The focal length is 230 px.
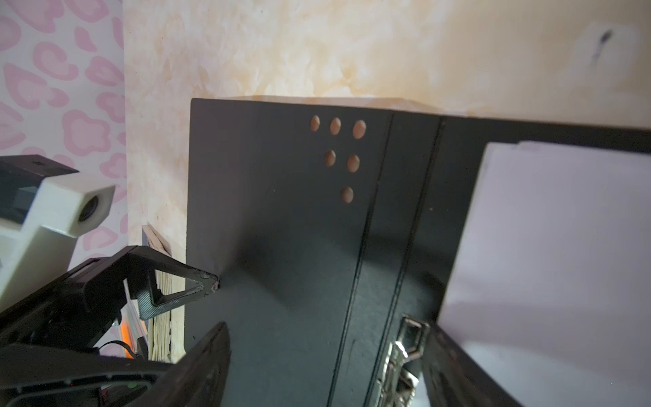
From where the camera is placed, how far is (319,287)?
5.29 inches

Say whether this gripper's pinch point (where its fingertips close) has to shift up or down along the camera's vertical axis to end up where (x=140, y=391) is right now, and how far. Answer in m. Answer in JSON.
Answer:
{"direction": "down", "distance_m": 0.052}

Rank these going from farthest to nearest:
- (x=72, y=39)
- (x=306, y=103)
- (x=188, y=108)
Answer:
(x=72, y=39) → (x=188, y=108) → (x=306, y=103)

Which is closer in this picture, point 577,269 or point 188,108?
point 577,269

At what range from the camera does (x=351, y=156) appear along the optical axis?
0.11 meters

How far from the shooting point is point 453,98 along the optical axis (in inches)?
3.35

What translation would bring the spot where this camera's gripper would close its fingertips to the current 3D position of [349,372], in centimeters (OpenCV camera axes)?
(1.5, 3.5, 2.9)

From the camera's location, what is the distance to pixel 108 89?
0.50 meters

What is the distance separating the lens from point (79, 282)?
16.6cm

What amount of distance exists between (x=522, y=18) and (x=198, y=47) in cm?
25.9

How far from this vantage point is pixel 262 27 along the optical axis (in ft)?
0.52

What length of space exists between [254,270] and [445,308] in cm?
13.9

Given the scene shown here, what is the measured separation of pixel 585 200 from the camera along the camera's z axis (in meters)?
0.06

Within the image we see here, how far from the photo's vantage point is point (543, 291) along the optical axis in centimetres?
6.9

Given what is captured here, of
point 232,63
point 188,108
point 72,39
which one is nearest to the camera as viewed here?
point 232,63

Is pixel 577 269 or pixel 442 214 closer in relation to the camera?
pixel 577 269

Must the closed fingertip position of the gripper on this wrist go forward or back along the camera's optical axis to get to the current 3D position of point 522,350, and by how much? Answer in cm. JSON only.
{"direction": "back", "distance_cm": 2.1}

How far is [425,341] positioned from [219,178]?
197 millimetres

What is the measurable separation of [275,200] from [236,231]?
62 millimetres

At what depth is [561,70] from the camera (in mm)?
67

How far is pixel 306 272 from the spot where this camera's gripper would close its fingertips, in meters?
0.05

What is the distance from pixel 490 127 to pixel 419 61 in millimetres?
38

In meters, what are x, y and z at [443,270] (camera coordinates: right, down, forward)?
(0.047, 0.024, 0.089)

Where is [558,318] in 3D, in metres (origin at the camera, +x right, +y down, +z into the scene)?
(0.070, 0.032, 0.067)

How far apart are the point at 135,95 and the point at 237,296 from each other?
0.41m

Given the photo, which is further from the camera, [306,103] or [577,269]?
[306,103]

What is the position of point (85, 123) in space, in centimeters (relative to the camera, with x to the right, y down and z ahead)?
(-51.7, -16.4, 49.3)
